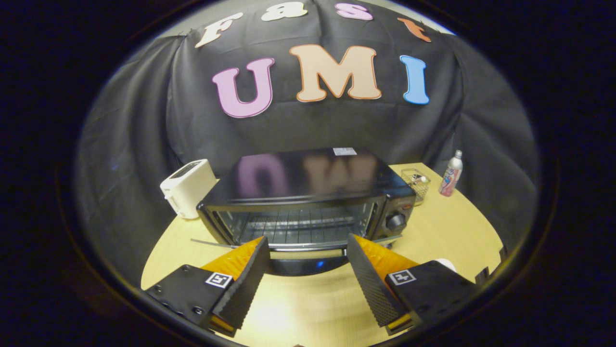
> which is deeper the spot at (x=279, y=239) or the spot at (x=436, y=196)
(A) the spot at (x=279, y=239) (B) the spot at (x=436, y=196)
(B)
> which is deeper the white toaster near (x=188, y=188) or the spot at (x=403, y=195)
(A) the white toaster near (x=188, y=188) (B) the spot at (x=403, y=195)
(A)
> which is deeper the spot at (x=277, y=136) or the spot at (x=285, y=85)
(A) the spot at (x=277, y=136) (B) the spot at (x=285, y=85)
(A)
